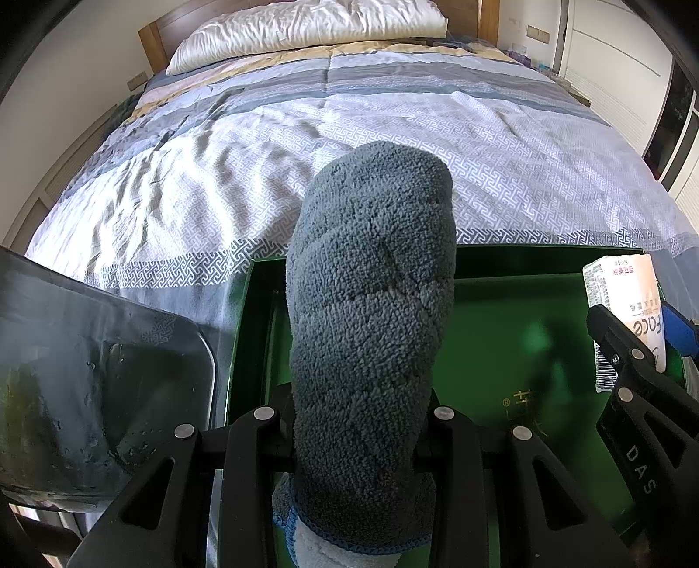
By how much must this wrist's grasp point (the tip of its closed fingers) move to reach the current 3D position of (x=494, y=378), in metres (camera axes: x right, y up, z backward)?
(0.080, -0.011, 0.000)

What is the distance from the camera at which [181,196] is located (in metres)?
0.233

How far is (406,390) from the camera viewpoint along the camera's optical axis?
72mm

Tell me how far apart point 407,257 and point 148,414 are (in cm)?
19.0

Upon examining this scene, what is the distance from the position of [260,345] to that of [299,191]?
137 millimetres

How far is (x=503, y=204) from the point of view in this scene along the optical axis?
0.619 ft

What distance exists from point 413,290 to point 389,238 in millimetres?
17

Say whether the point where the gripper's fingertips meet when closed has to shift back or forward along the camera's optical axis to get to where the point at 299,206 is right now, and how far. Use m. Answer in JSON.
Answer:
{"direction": "forward", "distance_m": 0.072}

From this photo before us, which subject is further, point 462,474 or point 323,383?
point 323,383

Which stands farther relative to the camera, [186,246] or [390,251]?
[186,246]

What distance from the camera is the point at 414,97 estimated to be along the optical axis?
313 millimetres

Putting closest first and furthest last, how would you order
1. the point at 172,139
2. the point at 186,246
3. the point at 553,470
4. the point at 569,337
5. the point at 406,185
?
the point at 553,470 < the point at 406,185 < the point at 569,337 < the point at 186,246 < the point at 172,139

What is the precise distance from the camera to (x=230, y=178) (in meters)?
0.231

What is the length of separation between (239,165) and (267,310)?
0.186m

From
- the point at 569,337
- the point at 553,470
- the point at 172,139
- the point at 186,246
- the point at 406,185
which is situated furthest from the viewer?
the point at 172,139

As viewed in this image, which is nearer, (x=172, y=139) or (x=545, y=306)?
(x=545, y=306)

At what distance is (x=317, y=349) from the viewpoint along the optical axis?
8.0 cm

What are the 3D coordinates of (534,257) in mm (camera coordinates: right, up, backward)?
(114, 24, -140)

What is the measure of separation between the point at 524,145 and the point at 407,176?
0.266 meters

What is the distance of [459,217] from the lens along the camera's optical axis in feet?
0.592

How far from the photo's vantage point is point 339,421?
7.2 cm

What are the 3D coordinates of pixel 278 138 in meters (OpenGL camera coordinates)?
(-0.086, 0.184, -0.268)

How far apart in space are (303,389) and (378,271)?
4.3 centimetres

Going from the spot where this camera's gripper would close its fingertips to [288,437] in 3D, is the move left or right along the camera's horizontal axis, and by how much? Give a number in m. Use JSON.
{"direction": "left", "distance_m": 0.020}

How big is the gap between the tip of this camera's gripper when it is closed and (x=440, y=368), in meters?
0.049

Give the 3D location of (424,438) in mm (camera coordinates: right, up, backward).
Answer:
(23, -46, -77)

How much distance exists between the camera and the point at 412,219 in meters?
0.081
